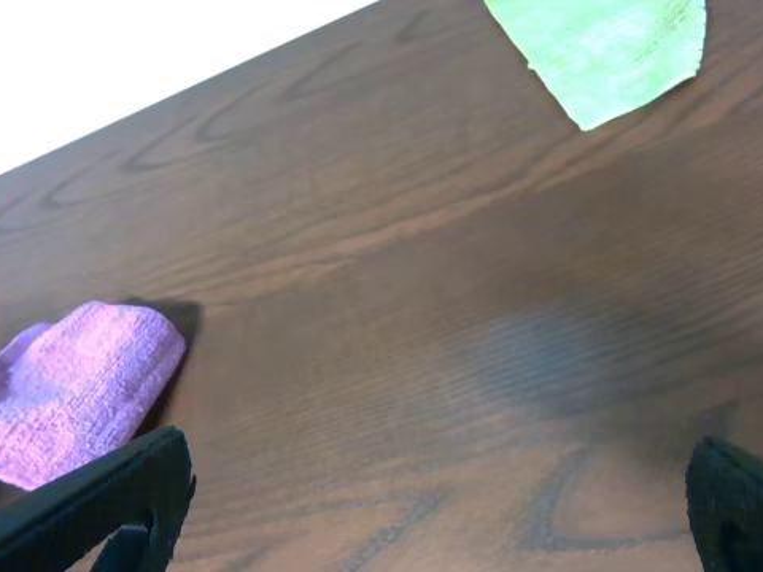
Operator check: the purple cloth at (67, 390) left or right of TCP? With respect to the fingers, the purple cloth at (67, 390) is located on the left.
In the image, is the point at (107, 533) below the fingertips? Yes.
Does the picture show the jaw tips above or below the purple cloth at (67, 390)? In the picture, the jaw tips are below the purple cloth at (67, 390).
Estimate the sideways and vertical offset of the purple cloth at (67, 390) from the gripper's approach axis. The in-plane displacement from the gripper axis to the purple cloth at (67, 390) amounts to 26.2 centimeters left and 14.8 centimeters down.
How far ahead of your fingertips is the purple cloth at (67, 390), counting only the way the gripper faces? The forward distance from the fingertips along the approach axis to the purple cloth at (67, 390) is 22.5 centimeters.
